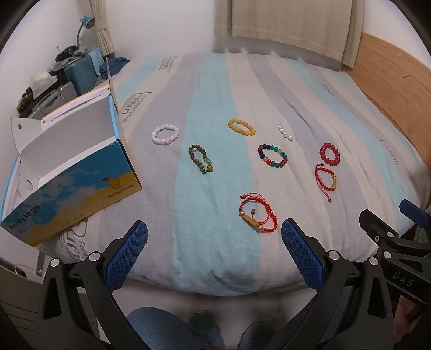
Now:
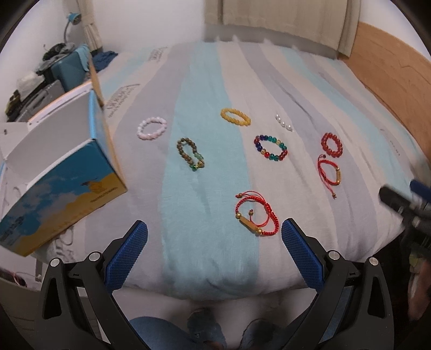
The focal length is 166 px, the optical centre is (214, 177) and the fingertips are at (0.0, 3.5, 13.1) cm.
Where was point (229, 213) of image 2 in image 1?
[234, 211]
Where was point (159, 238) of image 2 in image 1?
[170, 232]
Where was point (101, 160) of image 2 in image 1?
[123, 159]
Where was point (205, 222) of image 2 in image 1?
[213, 218]
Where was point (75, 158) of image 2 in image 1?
[99, 155]
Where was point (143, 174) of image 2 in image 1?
[157, 174]
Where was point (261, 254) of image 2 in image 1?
[261, 249]
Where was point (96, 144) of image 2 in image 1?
[120, 145]
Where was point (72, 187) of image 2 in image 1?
[93, 181]
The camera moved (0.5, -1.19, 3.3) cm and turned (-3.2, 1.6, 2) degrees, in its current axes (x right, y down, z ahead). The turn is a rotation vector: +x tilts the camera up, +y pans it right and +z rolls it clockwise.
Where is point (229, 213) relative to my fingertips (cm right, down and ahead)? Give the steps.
Match in image 1: (234, 211)
Lens distortion: small
With the camera's turn undone = (234, 211) rotated by (3.2, -1.6, -2) degrees = (230, 201)
Disparity in y = 201 - 213 = -12 px
Pixels from centre = 201 - 177 = 24 px
Depth = (focal length × move down - pixels from centre × move ahead) / disparity = (166 × (-1.19) - 24 × 3.3) / (-12) = (-197.54 - 79.2) / (-12) = -276.74 / (-12) = 23.1 cm
Right of the camera = (x - centre x) × depth / focal length = (229 - 214) × 23.1 / 166 = 2.1 cm
Down from the camera = (y - centre y) × depth / focal length = (213 - 177) × 23.1 / 166 = 5.0 cm
Offset = (right, down, depth) - fingertips = (2.1, 5.0, 23.1) - (0.0, 3.5, 13.1) = (2.1, 1.5, 10.0) cm
Would closing now pinch that exact spot? no
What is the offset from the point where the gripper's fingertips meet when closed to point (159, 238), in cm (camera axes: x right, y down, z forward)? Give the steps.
Match in image 1: (170, 232)
Lens distortion: too large to triangulate
Estimated depth ≈ 21.2 cm
Right of the camera ≈ -7.6 cm
Down from the camera ≈ 8.6 cm
Offset = (right, down, depth) - fingertips = (-7.6, 8.6, 21.2) - (0.0, 3.5, 13.1) = (-7.6, 5.1, 8.1) cm
Would closing now pinch that exact spot? no
